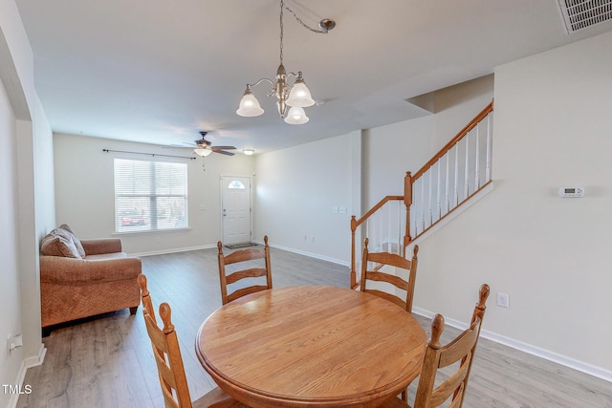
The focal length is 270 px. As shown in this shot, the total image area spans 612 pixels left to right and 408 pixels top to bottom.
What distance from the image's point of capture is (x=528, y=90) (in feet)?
7.98

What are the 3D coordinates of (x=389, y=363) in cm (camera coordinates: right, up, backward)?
(31, -60, -103)

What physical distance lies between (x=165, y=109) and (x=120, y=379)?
3162 millimetres

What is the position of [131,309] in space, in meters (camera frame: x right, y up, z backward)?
(-2.09, -1.26, -3.26)

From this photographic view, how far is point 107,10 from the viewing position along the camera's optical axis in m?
1.79

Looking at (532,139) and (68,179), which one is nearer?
(532,139)

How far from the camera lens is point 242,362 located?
103 centimetres

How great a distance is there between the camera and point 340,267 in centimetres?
529

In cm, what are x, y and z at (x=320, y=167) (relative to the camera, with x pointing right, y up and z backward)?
(33, 80, -602)

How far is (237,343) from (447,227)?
2579mm

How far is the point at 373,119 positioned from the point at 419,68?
179cm

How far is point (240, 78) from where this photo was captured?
2.81m

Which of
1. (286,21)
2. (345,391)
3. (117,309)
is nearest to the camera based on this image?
(345,391)

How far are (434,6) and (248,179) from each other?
21.8 ft

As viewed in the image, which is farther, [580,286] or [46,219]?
[46,219]

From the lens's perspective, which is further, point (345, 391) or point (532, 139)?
point (532, 139)

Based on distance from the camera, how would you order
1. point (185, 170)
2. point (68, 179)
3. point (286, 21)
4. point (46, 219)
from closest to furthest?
1. point (286, 21)
2. point (46, 219)
3. point (68, 179)
4. point (185, 170)

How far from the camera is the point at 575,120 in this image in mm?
2215

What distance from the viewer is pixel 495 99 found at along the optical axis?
2637mm

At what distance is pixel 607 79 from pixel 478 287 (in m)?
1.98

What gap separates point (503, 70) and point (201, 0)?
8.74ft

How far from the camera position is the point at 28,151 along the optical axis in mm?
2225

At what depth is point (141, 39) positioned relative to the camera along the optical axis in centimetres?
212
